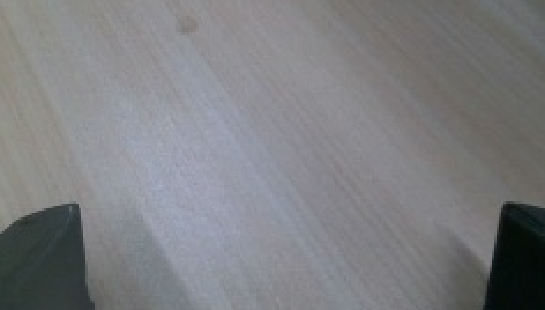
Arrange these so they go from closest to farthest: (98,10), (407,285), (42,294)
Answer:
(42,294) → (407,285) → (98,10)

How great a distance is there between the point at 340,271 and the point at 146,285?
40mm

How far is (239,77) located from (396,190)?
0.162 ft

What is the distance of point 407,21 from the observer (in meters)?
0.145

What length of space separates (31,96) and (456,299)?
11.2cm

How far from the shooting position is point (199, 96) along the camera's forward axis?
129 millimetres

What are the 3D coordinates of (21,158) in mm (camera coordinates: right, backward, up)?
(-60, -116, -1)

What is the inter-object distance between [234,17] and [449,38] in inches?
2.32

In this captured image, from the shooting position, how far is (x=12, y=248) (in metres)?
0.070

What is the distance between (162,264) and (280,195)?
3.0 cm

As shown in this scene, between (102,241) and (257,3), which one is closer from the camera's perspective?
(102,241)

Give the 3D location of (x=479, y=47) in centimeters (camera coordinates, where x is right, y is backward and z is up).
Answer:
(5.5, -14.1, 2.8)

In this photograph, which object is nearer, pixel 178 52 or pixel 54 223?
pixel 54 223

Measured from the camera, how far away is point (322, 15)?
0.479 ft

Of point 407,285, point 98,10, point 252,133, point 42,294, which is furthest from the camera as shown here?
point 98,10

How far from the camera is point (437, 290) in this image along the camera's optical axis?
4.02 inches

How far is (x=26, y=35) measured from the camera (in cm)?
13.9

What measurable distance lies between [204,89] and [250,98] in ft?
0.040

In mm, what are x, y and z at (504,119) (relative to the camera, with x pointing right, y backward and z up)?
(56, -127, 8)

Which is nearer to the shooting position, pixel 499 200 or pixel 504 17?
pixel 499 200

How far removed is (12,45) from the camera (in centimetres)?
13.7

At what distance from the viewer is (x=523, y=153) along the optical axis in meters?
0.122

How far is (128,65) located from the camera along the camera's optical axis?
0.439ft
